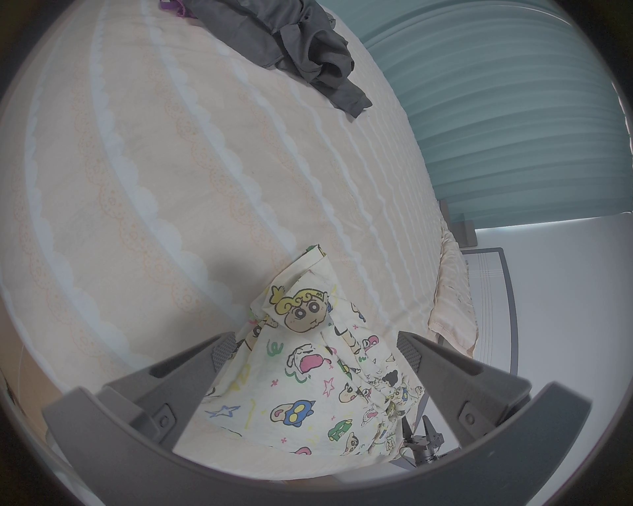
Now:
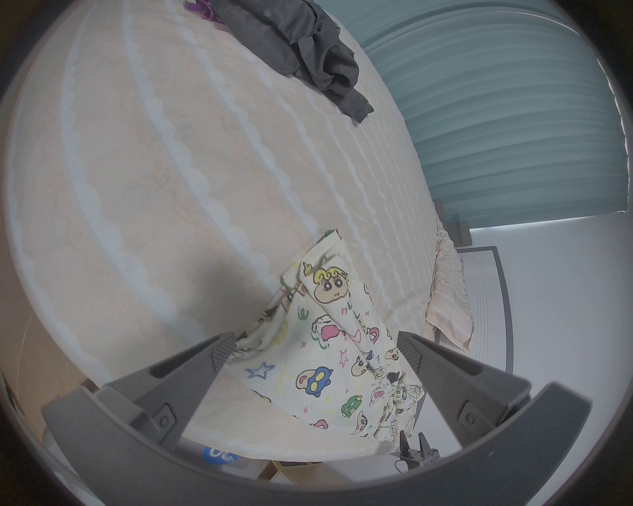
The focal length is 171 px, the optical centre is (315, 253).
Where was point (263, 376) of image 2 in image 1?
[229, 414]
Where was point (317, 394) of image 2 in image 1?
[298, 424]
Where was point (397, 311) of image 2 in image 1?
[395, 326]
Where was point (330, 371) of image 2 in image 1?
[312, 402]
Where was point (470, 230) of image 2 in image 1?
[475, 231]
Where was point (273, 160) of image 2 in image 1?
[239, 166]
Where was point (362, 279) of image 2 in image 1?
[351, 297]
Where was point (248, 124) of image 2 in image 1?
[210, 126]
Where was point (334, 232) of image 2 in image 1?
[315, 248]
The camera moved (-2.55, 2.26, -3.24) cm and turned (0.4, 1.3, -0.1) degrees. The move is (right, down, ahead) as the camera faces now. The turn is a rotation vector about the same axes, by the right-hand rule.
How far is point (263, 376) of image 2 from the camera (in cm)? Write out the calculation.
In image 1: (229, 414)
Lens distortion: too large to triangulate
Depth by eye ≈ 12.3 cm
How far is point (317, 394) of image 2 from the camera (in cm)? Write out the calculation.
In image 1: (298, 424)
Lens distortion: too large to triangulate
Depth by eye ≈ 17.1 cm
